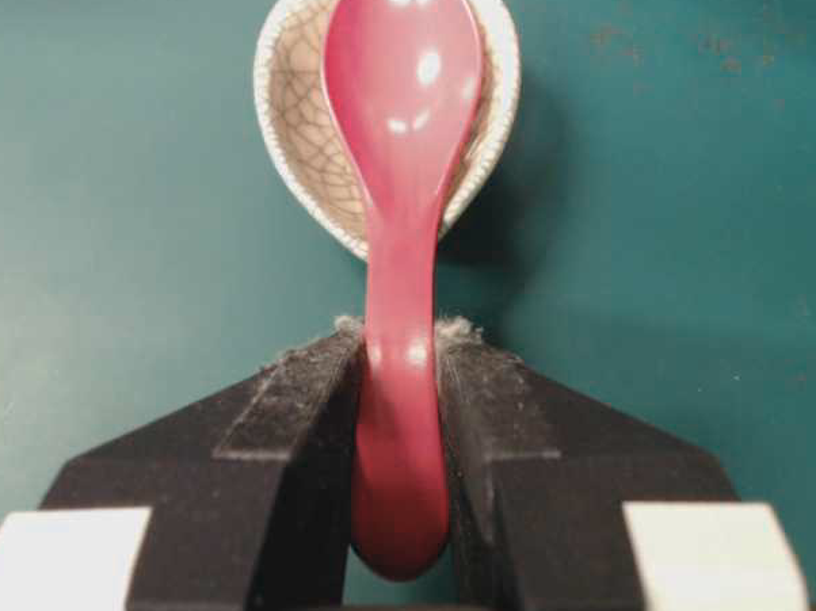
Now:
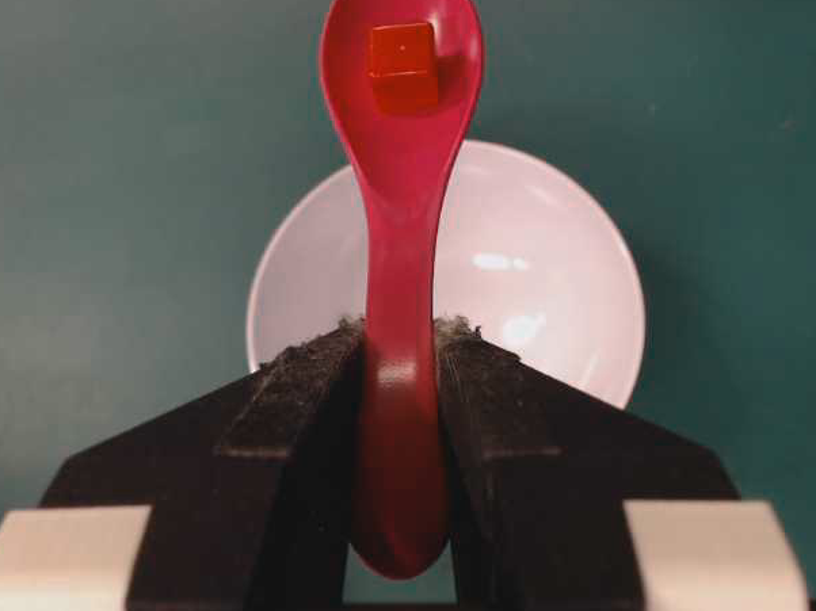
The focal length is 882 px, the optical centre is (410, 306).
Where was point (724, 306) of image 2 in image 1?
out of view
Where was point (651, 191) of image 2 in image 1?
out of view
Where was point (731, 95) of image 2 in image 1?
out of view
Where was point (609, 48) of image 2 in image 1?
out of view
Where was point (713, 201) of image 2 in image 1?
out of view
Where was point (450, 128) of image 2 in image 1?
moved
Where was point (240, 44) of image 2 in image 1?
out of view
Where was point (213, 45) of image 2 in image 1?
out of view
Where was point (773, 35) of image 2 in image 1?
out of view
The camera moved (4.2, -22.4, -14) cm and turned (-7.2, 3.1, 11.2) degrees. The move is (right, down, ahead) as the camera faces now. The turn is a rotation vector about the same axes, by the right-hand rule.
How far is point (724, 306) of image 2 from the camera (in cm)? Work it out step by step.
In image 1: out of view, so can't triangulate
Depth ~ 40.5 cm
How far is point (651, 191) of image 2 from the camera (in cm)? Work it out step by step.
In image 1: out of view, so can't triangulate
Depth ~ 42.9 cm
